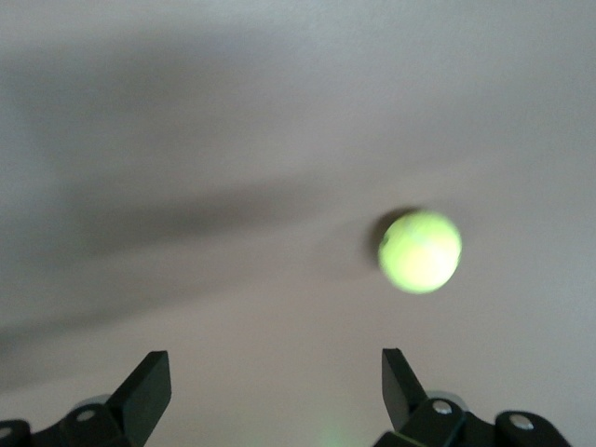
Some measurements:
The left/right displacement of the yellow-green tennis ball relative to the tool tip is 0.111 meters right.
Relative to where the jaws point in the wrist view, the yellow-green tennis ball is 0.027 meters up.
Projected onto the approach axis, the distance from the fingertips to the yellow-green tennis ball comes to 0.132 meters.
